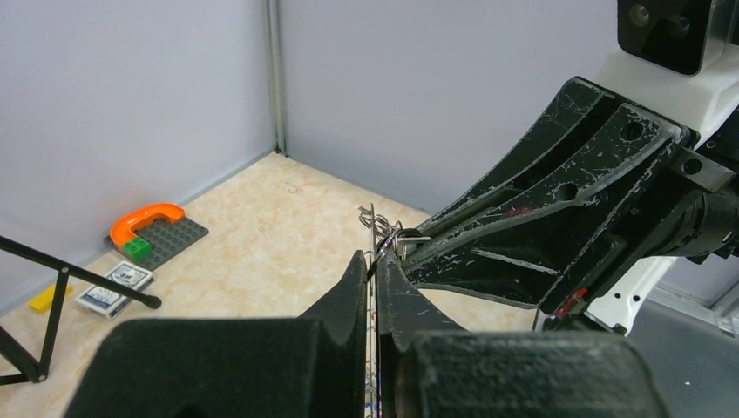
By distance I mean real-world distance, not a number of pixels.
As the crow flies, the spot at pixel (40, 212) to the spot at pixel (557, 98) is 73.1 cm.
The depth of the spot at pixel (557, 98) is 17.2 cm.
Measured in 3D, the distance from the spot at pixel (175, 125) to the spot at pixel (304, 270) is 38.2 cm.
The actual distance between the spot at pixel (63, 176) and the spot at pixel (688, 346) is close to 105.4 cm.
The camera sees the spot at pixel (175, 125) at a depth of 73.0 cm.
